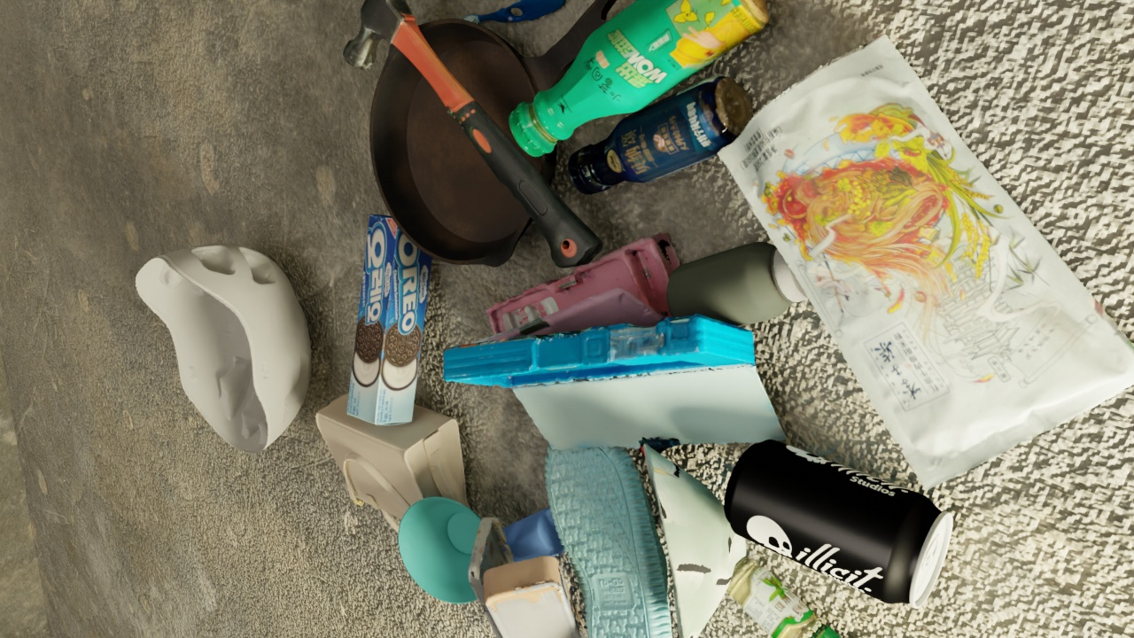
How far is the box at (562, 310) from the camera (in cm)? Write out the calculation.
Edges: (444, 360), (679, 266)
Actual size ≈ 22.7 cm
Size in pixels = sqrt((679 - 444)^2 + (360 - 266)^2) = 253 px
Focal length ≈ 810 px
Depth = focal length * actual size / size in pixels = 810 * 22.7 / 253 = 72.7 cm
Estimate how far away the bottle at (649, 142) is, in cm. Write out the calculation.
Edges: (570, 177), (751, 101)
Actual size ≈ 15.6 cm
Size in pixels = sqrt((751 - 570)^2 + (177 - 101)^2) = 196 px
Depth = focal length * actual size / size in pixels = 810 * 15.6 / 196 = 64.5 cm
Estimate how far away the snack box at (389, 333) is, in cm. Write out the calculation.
Edges: (394, 221), (370, 423)
Actual size ≈ 22.4 cm
Size in pixels = sqrt((394 - 370)^2 + (423 - 221)^2) = 203 px
Depth = focal length * actual size / size in pixels = 810 * 22.4 / 203 = 89.4 cm
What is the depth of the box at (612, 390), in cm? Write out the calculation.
Edges: (444, 379), (755, 369)
Actual size ≈ 25.7 cm
Size in pixels = sqrt((755 - 444)^2 + (379 - 369)^2) = 311 px
Depth = focal length * actual size / size in pixels = 810 * 25.7 / 311 = 66.9 cm
